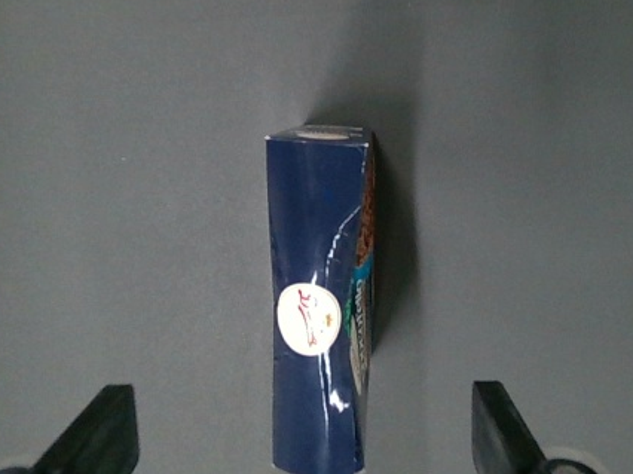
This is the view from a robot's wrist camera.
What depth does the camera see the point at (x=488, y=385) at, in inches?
about 5.6 in
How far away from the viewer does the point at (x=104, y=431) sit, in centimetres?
about 13.6 cm
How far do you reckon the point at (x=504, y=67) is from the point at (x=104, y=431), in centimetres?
about 23.3 cm
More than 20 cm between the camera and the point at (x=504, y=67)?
yes
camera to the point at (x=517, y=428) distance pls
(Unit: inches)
about 4.8 in
